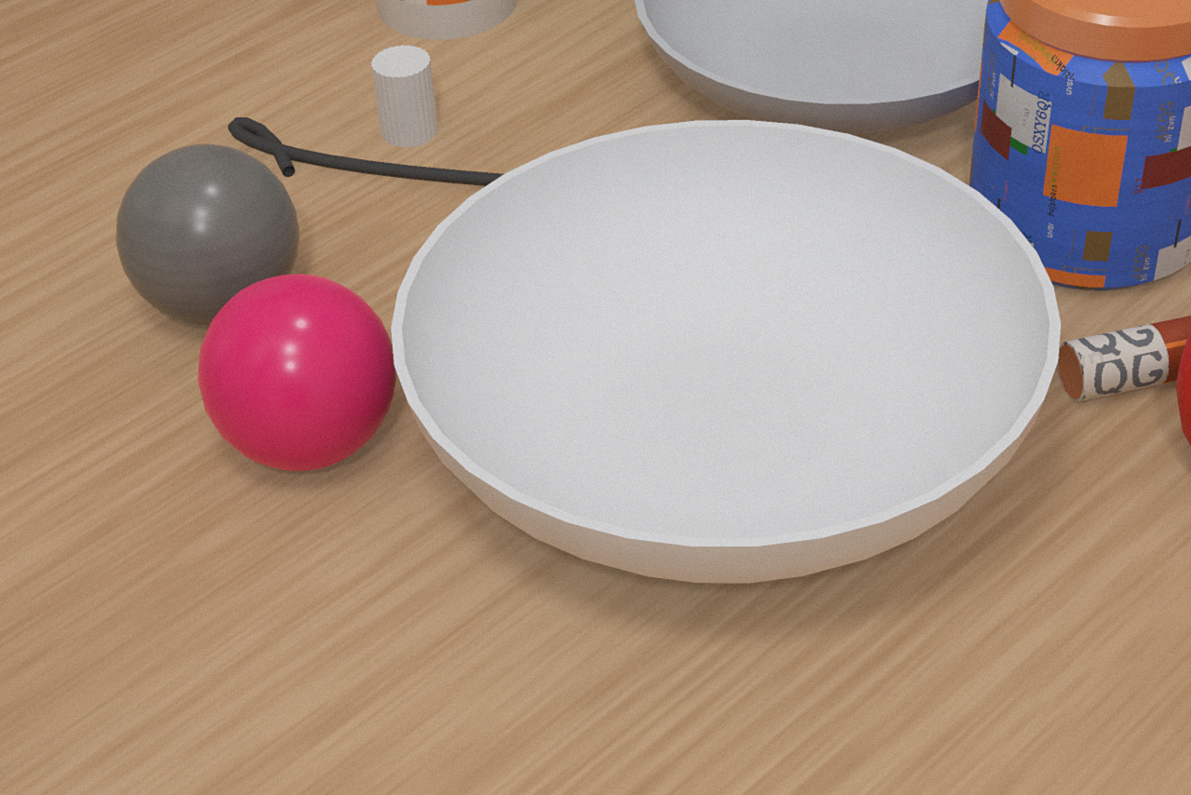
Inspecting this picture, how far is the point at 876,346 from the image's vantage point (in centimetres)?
61.0

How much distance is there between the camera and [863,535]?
0.500m

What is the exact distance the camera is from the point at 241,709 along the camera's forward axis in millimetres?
525

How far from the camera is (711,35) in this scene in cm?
74.5

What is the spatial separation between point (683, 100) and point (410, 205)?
4.39 inches

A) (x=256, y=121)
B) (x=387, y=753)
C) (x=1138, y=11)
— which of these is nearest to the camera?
(x=387, y=753)

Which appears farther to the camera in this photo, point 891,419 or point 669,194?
point 669,194

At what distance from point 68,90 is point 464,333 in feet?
0.790

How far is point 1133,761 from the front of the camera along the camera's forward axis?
1.641 ft

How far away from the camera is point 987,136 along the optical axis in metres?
0.625

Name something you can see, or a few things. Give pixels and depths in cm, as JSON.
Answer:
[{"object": "ball", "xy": [204, 230], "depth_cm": 60.5}]

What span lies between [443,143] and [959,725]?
12.01 inches

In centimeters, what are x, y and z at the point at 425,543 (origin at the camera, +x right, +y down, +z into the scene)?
(-4.8, 4.1, 56.8)

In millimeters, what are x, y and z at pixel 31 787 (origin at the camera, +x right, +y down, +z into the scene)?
(-143, 99, 510)

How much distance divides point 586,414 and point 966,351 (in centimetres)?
11.3

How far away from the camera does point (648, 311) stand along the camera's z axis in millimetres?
629

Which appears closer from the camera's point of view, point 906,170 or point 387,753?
point 387,753

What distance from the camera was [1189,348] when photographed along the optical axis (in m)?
0.549
